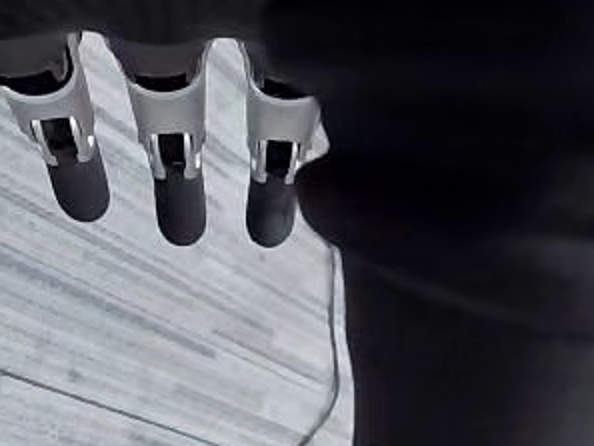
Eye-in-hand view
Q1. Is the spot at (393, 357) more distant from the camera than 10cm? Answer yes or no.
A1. No

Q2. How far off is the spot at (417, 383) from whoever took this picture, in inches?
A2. Approximately 2.7in

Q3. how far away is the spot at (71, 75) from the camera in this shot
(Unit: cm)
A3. Approximately 13.1cm

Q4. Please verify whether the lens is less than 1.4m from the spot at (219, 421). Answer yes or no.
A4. Yes

